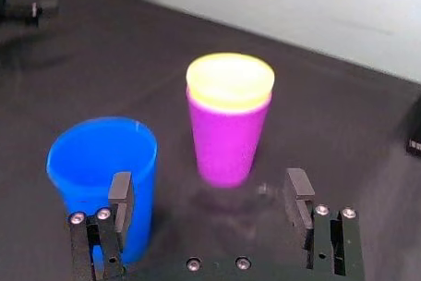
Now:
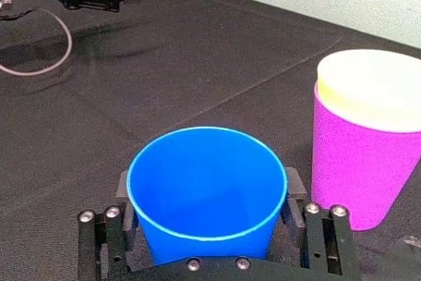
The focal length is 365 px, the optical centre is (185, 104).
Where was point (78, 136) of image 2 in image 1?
[9, 137]
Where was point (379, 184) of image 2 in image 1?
[231, 150]
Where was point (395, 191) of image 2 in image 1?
[245, 154]
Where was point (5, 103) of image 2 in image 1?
out of view
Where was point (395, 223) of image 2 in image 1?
[253, 178]
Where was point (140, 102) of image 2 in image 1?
[63, 104]
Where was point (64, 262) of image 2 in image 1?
[4, 234]
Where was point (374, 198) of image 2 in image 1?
[230, 160]
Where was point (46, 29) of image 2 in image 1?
out of view
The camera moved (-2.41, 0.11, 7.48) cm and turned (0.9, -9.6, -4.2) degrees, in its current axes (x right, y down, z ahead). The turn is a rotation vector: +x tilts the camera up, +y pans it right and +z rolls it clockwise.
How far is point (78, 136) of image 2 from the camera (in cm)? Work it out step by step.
Same point in image 1: (9, 137)
Lens distortion: small
Without the rotation = (9, 137) rotated by (-0.9, 9.6, 4.2) degrees = (77, 131)
Shift in y = 131 - 136 = -5 px, too small to triangulate
Depth ≈ 30.6 cm
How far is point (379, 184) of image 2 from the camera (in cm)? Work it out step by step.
Same point in image 1: (231, 150)
Lens distortion: small
Without the rotation = (231, 150) rotated by (-0.9, 9.6, 4.2) degrees = (291, 163)
Shift in x = 291 - 379 = -88 px
Pixels from centre = 291 - 185 = 106 px
Depth = (focal length · move right - pixels from centre · move ahead) / shift = (365 · (-2.41) - 106 · 7.48) / (-88) = (-879.65 - 792.88) / (-88) = -1672.53 / (-88) = 19.0 cm
